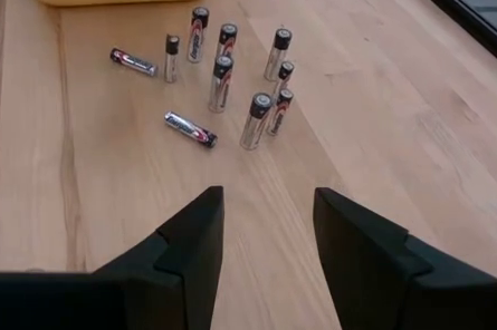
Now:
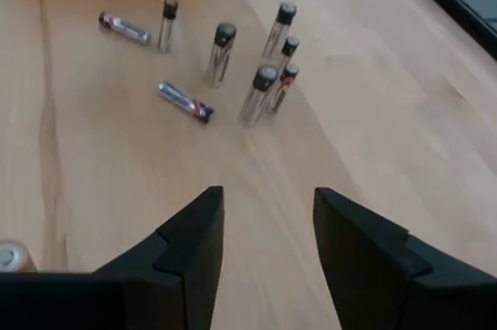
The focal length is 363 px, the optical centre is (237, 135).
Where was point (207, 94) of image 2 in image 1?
[210, 120]
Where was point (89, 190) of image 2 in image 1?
[105, 216]
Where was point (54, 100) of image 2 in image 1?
[72, 135]
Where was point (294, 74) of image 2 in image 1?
[289, 98]
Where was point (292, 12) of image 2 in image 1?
[287, 37]
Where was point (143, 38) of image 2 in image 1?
[150, 71]
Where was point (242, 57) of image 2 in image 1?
[245, 79]
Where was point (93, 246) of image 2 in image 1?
hidden
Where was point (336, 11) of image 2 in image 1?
[337, 27]
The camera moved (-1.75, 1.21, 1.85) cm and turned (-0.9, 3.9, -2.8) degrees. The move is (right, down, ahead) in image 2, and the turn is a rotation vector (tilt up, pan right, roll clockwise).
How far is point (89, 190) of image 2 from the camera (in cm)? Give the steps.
Match in image 1: (105, 216)
Lens distortion: small
Without the rotation = (105, 216) rotated by (0.9, -3.9, 2.8) degrees = (73, 205)
Shift in x = 73 - 89 = -16 px
Pixels from centre = 73 - 237 = -164 px
Depth = (focal length × move right - pixels from centre × move ahead) / shift = (363 × (-1.75) - (-164) × 1.85) / (-16) = (-635.25 - (-303.4)) / (-16) = -331.85 / (-16) = 20.7 cm
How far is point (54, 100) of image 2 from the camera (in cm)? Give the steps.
Match in image 1: (72, 135)
Lens distortion: small
Without the rotation = (72, 135) rotated by (0.9, -3.9, 2.8) degrees = (41, 120)
Shift in y = 120 - 100 = 20 px
Pixels from centre = 120 - 135 = -15 px
Depth = (focal length × move down - pixels from centre × move ahead) / shift = (363 × 1.21 - (-15) × 1.85) / 20 = (439.23 - (-27.75)) / 20 = 466.98 / 20 = 23.3 cm
